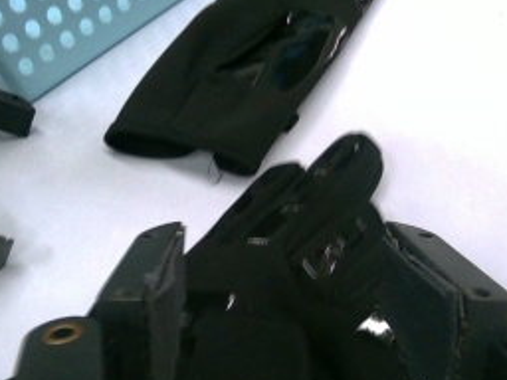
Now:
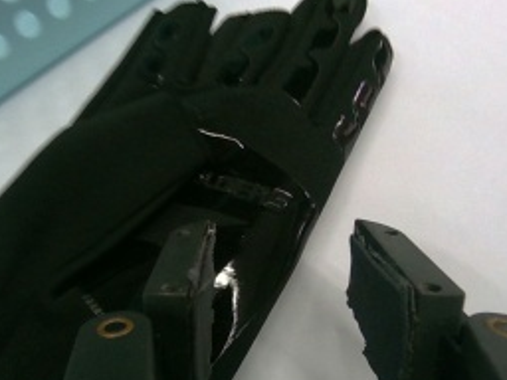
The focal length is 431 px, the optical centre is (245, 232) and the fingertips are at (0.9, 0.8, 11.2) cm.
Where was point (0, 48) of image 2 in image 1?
[126, 5]
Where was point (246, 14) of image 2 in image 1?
out of view
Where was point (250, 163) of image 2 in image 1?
[313, 11]
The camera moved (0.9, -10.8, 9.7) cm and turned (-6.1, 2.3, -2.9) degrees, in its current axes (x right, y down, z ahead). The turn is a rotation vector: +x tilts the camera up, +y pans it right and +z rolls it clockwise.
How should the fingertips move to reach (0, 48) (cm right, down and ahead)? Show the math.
Match in image 1: (126, 5)
Lens distortion: small
Without the rotation = (126, 5) rotated by (6.1, -2.3, 2.9) degrees = (112, -67)
Shift in y = -67 - 48 = -115 px
Pixels from centre = -67 - 232 = -299 px
Depth = (focal length · move down - pixels from centre · move ahead) / shift = (431 · (-10.8) - (-299) · 9.7) / (-115) = (-4654.8 - (-2900.3)) / (-115) = -1754.5 / (-115) = 15.3 cm
Right of the camera = (x - centre x) · depth / focal length = (0 - 245) · 15.3 / 431 = -8.7 cm
Down from the camera = (y - centre y) · depth / focal length = (48 - 232) · 15.3 / 431 = -6.5 cm
Offset = (right, down, depth) - fingertips = (-8.7, -6.5, 15.3) - (0.9, 0.8, 11.2) = (-9.6, -7.3, 4.1) cm
Between the fingers? no
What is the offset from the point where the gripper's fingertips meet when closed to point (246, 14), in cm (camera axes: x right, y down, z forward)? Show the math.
Match in image 1: out of view, so can't triangulate
Estimated depth ≈ 17.2 cm
Right of the camera = (x - centre x) · depth / focal length = (246 - 245) · 17.2 / 431 = 0.0 cm
Down from the camera = (y - centre y) · depth / focal length = (14 - 232) · 17.2 / 431 = -8.7 cm
Offset = (right, down, depth) - fingertips = (0.0, -8.7, 17.2) - (0.9, 0.8, 11.2) = (-0.9, -9.5, 6.0) cm
Between the fingers? no
